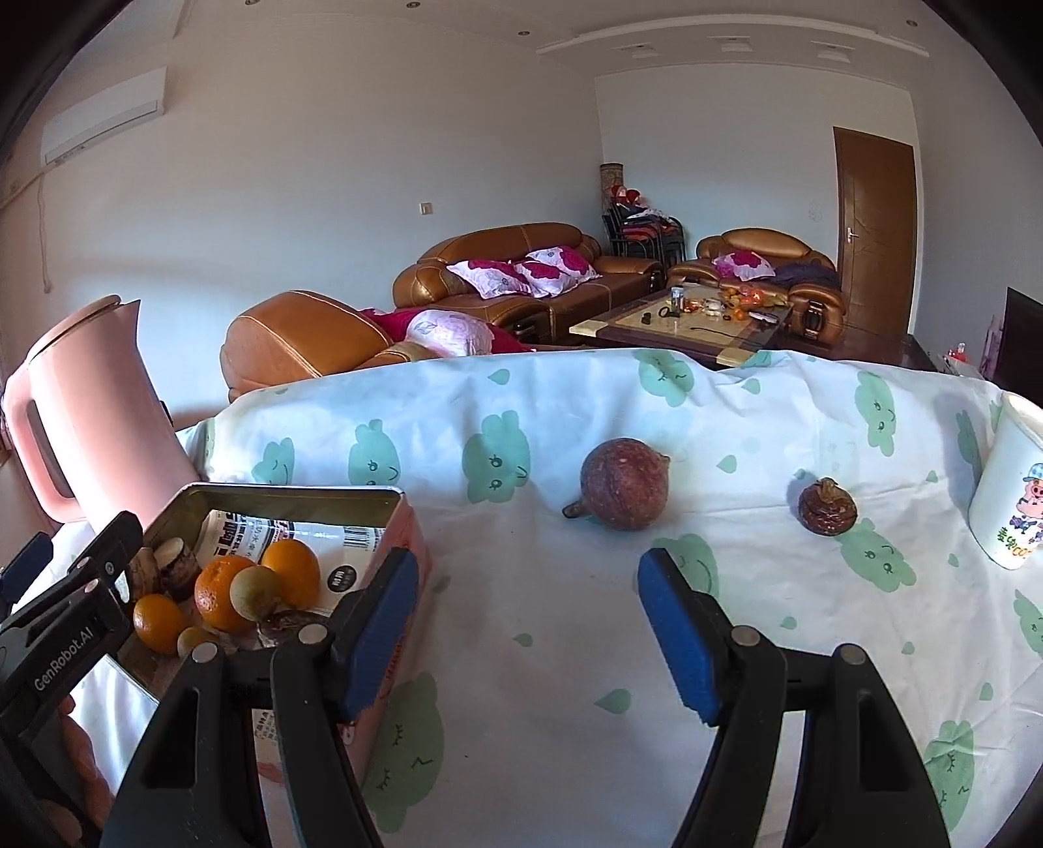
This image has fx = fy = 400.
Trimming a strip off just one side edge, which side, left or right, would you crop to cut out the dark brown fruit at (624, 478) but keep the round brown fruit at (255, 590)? right
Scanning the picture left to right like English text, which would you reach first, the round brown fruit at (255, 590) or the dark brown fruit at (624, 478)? the round brown fruit
